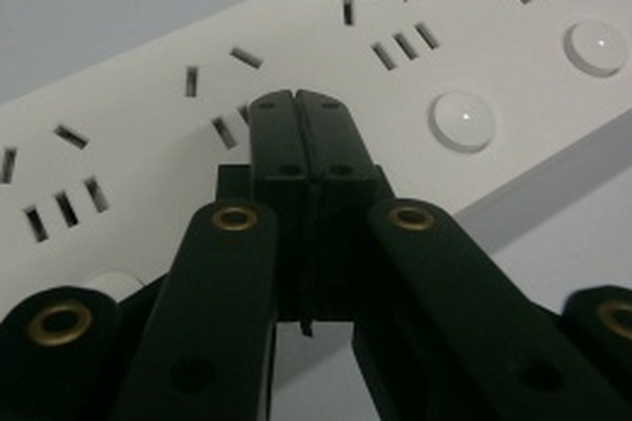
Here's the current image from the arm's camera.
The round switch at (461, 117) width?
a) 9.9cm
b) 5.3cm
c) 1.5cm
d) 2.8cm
c

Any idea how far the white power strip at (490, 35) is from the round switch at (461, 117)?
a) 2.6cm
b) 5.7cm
a

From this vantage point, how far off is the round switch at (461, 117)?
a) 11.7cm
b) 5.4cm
a

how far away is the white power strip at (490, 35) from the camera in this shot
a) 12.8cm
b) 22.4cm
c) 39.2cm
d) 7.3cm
a

